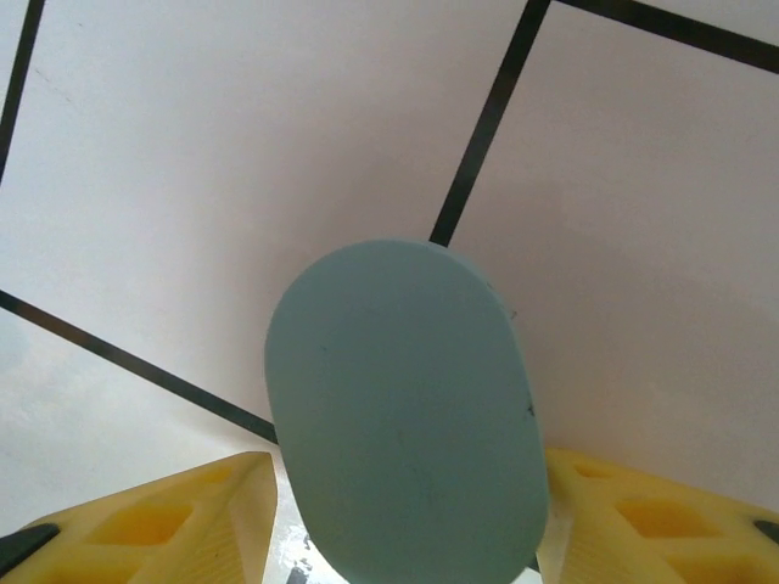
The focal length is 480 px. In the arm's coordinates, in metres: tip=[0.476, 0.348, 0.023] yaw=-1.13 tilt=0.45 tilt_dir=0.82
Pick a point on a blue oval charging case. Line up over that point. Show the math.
Blue oval charging case: at (409, 419)
Going straight down, the gripper lands at: (399, 474)
Offset right in the picture ≈ 0.005 m
Offset up in the picture ≈ 0.017 m
Picture right, in the arm's axes = (cos(yaw), sin(yaw)) = (cos(-1.13), sin(-1.13)) = (0.427, -0.904)
Picture up, in the arm's axes = (-sin(yaw), cos(yaw)) = (0.904, 0.427)
Move = offset right × picture right + offset up × picture up = 0.005 × (0.427, -0.904) + 0.017 × (0.904, 0.427) = (0.018, 0.003) m
New position = tip + move = (0.476, 0.348) + (0.018, 0.003) = (0.494, 0.351) m
Length of the move = √(0.018² + 0.003²) = 0.018 m
Lined up to begin with (within 0.02 m)? 0.018 < 0.02, so yes
